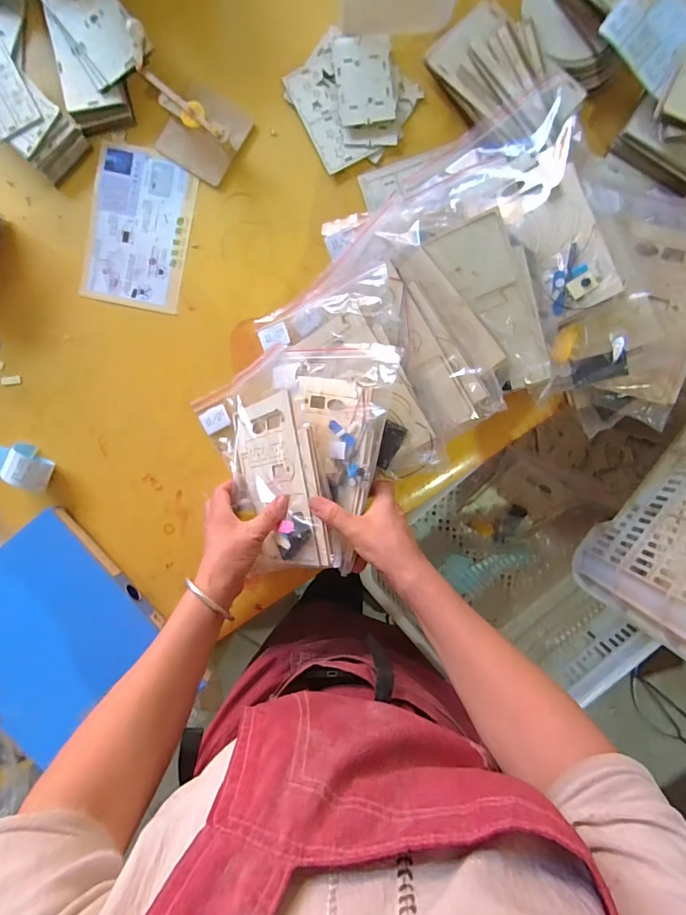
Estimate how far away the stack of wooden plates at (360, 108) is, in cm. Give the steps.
Opposite edges: (323, 36), (395, 146)
True size ≈ 16.9 cm
Apparent size = √((395 − 323)² + (146 − 36)²) = 131 px
Focal length ≈ 440 px
Depth = focal length × true size / apparent size = 440 × 16.9 / 131 = 56.8 cm
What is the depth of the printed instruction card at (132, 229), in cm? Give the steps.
Opposite edges: (154, 150), (127, 306)
True size ≈ 21.3 cm
Apparent size = √((154 − 127)² + (306 − 150)²) = 158 px
Depth = focal length × true size / apparent size = 440 × 21.3 / 158 = 59.3 cm
